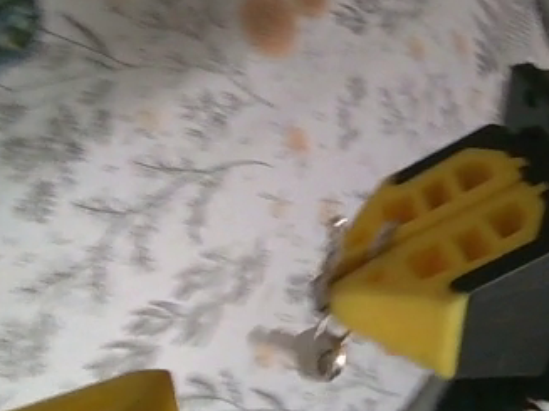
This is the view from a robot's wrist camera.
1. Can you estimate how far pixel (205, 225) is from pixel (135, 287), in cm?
4.6 cm
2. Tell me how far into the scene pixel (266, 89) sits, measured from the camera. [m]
0.358 m
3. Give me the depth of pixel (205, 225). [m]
0.330 m
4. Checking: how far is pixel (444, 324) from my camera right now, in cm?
16.5 cm
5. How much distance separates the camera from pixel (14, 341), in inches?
10.7 in
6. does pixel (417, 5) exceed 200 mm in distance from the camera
yes
